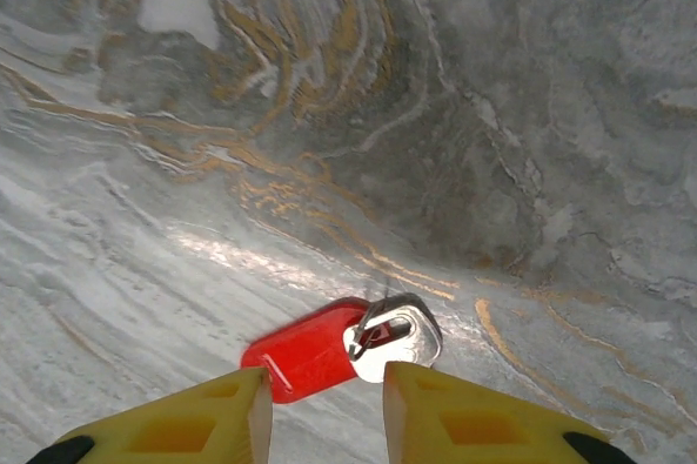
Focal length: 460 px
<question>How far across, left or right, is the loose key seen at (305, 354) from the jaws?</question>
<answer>0.006 m left, approximately.</answer>
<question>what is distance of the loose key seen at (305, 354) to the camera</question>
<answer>I'd estimate 0.131 m.</answer>
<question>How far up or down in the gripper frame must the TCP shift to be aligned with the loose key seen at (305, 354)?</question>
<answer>It's 0.021 m down.</answer>
